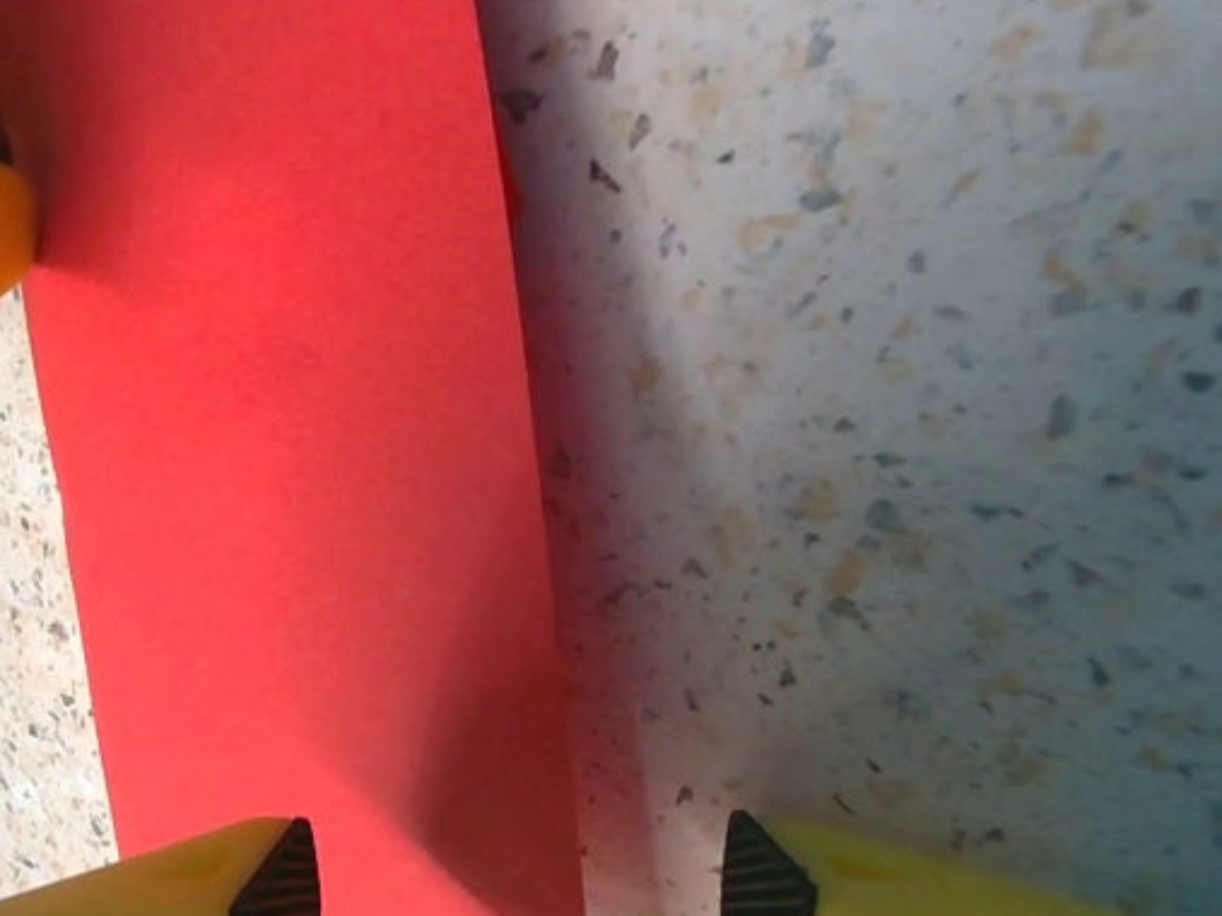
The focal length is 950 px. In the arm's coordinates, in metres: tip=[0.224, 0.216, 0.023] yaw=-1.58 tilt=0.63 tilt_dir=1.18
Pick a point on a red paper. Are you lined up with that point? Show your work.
Red paper: at (239, 107)
Where the gripper would land if lowered straight down: (604, 790)
Gap right in the picture ≈ -0.048 m
Gap up in the picture ≈ 0.077 m
Picture right, in the arm's axes = (cos(yaw), sin(yaw)) = (cos(-1.58), sin(-1.58)) = (-0.009, -1.000)
Picture up, in the arm's axes = (-sin(yaw), cos(yaw)) = (1.000, -0.009)
Move = gap right * picture right + gap up * picture up = -0.048 * (-0.009, -1.000) + 0.077 * (1.000, -0.009) = (0.077, 0.047) m
Target = tip + move = (0.224, 0.216) + (0.077, 0.047) = (0.301, 0.263) m
Distance to move = sqrt(0.077^2 + 0.047^2) = 0.090 m
Lined up (within 0.02 m)? 0.090 >= 0.02, so no
